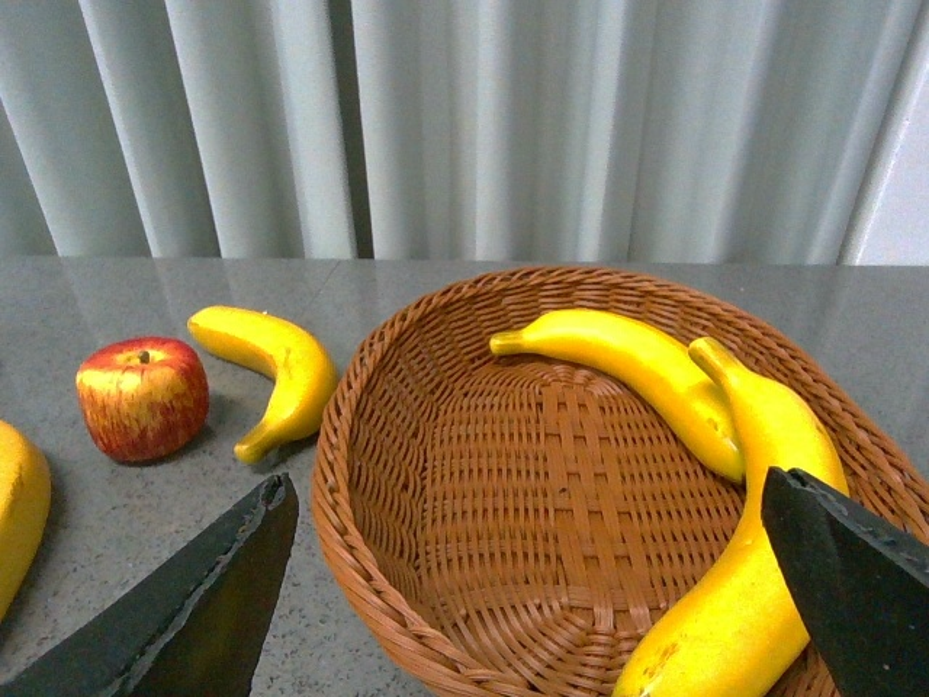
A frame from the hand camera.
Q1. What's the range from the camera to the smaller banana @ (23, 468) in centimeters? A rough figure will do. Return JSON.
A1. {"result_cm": 29}

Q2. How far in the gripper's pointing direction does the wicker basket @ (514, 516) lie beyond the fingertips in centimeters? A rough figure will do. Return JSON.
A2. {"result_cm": 14}

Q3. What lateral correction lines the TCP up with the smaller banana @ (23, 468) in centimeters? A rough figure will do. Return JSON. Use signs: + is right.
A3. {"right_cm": -23}

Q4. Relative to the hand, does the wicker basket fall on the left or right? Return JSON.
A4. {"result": "right"}

